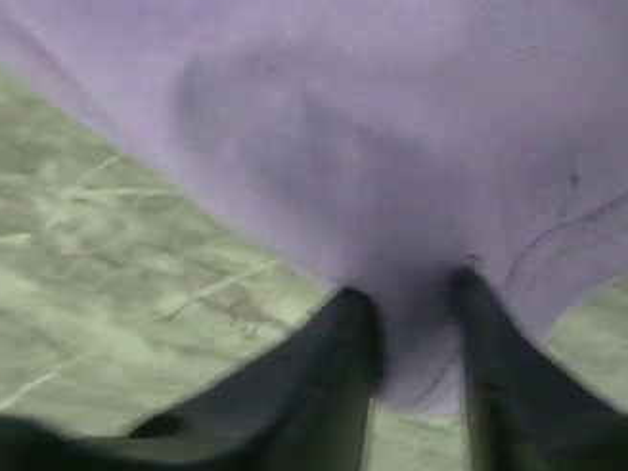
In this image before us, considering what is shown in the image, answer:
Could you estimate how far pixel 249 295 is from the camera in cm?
19.3

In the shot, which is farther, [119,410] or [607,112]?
[119,410]

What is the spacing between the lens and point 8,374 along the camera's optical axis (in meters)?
0.224

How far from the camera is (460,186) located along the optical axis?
15.1 cm

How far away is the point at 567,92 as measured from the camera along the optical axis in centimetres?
13.8

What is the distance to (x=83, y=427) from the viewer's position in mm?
238

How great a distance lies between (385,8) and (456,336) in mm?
74

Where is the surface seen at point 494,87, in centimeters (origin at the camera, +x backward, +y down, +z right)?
(-13.8, -2.8, 3.4)

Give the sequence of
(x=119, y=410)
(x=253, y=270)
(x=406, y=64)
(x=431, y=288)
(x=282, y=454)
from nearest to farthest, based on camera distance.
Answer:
(x=282, y=454) → (x=406, y=64) → (x=431, y=288) → (x=253, y=270) → (x=119, y=410)

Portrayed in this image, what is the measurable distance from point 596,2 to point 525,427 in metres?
0.087

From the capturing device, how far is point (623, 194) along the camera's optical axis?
15.3 centimetres

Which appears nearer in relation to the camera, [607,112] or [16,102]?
[607,112]

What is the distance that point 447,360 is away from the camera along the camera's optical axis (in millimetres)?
171

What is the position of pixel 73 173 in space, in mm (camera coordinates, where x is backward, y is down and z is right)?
(-174, -14, -51)

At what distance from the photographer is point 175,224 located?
181 mm

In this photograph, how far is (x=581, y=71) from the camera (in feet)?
0.445

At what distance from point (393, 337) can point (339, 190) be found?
37 mm

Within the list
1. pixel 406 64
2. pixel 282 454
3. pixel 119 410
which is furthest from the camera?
pixel 119 410

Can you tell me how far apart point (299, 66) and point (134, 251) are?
0.071 metres

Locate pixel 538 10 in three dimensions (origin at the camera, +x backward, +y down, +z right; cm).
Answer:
(-12.9, -4.0, 4.0)

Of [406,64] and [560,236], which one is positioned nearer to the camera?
[406,64]

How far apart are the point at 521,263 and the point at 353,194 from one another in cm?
4.1

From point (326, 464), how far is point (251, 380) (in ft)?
0.045
